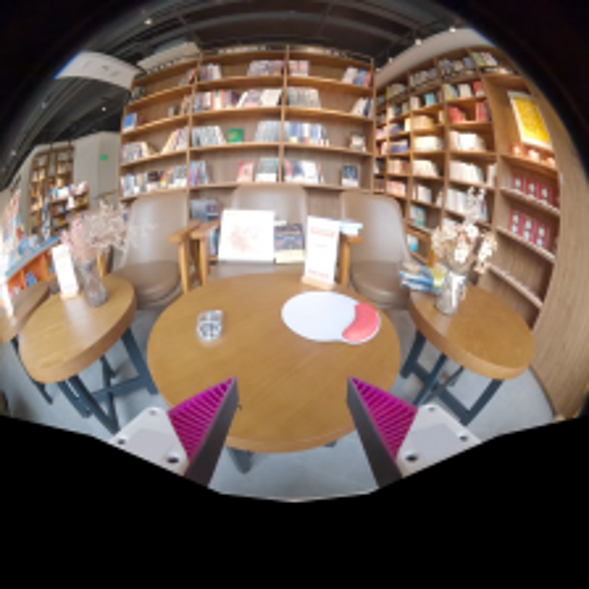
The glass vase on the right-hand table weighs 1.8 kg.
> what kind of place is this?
A bookstore or library seating area
> Compute the depth of the spot at pixel 395,156 in camera coordinates. Use centimeters. A rough figure will do.
~310 cm
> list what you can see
Round wooden tables, brown chairs, bookshelves full of books, dried flowers in vases, a small glass, a white and red mouse pad, and some printed signs.
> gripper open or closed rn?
It's open
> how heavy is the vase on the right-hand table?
It weighs 1.8 kg.
